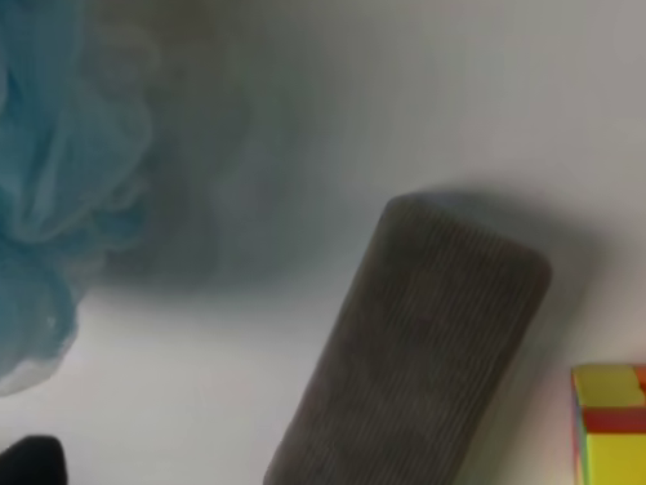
The actual distance between the block located at (410, 379) and point (330, 257) is close to 5 cm.
The distance of point (640, 279) from point (14, 79) is about 20 cm.
The block located at (410, 379) sits 25 cm from the camera.
In this image, the depth of point (85, 239) is roughly 26 cm.
The depth of point (356, 379) is 25 cm.
In this image, the depth of point (482, 59) is roughly 26 cm.
The camera sees point (330, 257) at a depth of 27 cm.
